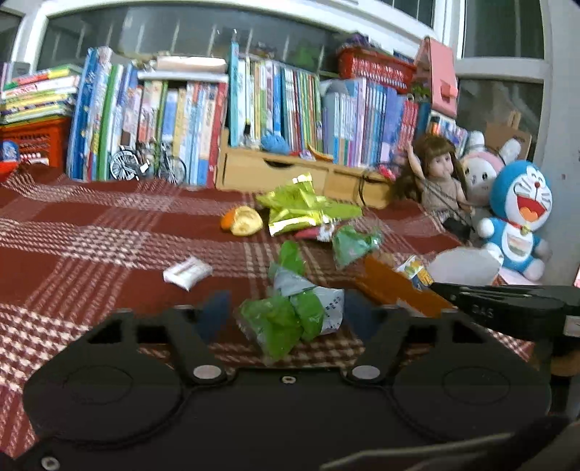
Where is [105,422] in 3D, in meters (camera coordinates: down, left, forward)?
(0.041, 0.039, 0.036)

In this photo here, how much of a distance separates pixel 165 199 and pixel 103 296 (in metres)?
0.256

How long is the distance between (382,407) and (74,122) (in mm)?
644

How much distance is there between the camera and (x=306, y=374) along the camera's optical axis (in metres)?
0.063

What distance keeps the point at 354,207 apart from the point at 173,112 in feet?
1.408

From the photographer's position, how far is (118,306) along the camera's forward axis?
177mm

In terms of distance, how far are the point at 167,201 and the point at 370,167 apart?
475mm

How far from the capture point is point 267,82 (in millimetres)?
553

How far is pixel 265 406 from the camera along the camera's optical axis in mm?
49

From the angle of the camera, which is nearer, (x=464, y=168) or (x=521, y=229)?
(x=521, y=229)

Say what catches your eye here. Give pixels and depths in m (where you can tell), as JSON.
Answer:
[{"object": "small white wrapper", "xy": [186, 272], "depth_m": 0.224}, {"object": "toy bicycle", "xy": [145, 166], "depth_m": 0.499}, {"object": "yellow-green foil bag", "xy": [301, 207], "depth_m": 0.383}, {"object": "crumpled green wrapper", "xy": [290, 319]}, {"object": "orange peel", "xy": [242, 221], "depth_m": 0.349}]

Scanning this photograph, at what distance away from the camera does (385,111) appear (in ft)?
2.011

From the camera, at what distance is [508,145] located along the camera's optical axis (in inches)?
19.82

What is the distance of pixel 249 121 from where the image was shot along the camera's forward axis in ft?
1.870

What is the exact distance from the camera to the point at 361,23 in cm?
62.7

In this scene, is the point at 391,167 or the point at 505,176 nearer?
the point at 505,176

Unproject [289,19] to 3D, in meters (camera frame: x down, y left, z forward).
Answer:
(-0.628, -0.001, 0.635)

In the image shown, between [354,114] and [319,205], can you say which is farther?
[354,114]
